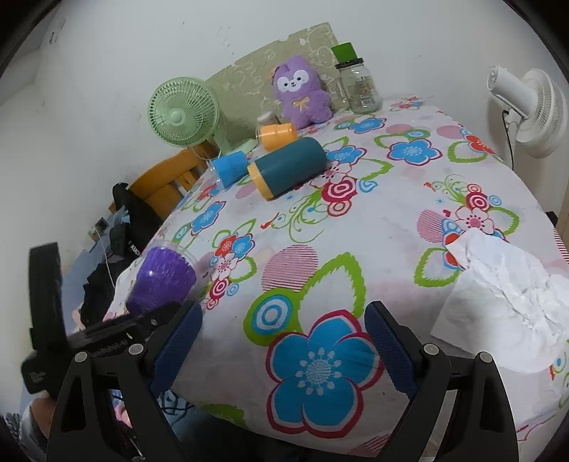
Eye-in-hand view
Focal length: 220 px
The spot at (198, 157) sits 74.3 cm from the camera.
The distance from the camera to the spot at (313, 360) is 13.4 cm.
The spot at (287, 166) appears at a camera distance of 28.7 cm.
Of the spot at (286, 189) and the spot at (415, 87), the one with the larger depth is the spot at (415, 87).
